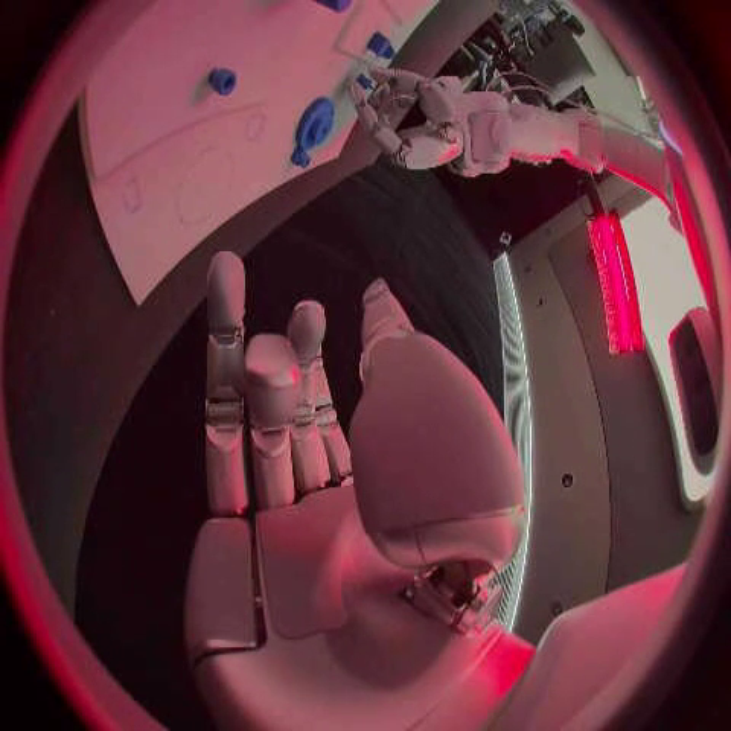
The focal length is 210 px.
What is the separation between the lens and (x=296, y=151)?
0.20 m

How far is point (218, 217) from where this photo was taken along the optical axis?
16.7cm

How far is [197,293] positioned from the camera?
0.22 metres

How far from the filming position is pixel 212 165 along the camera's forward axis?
0.11 meters

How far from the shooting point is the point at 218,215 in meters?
0.17

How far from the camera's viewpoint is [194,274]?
0.20 metres

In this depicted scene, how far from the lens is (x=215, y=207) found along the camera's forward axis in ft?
0.51

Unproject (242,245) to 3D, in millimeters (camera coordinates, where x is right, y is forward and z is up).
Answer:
(-183, 270, 149)

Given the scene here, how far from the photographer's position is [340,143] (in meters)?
0.29

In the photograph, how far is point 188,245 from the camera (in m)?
0.15
